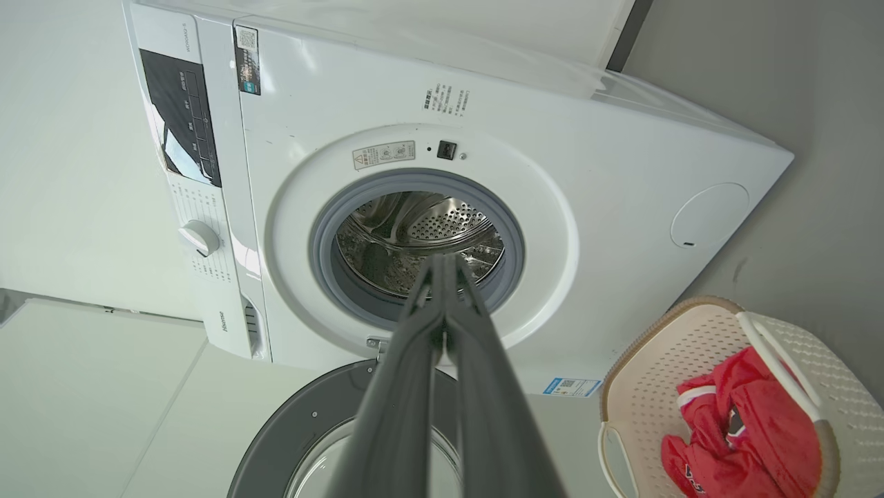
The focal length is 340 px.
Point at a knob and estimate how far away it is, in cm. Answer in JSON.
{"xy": [201, 237], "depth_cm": 48.5}
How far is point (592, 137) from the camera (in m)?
0.41
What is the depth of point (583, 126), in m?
0.40
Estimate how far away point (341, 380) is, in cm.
60.8
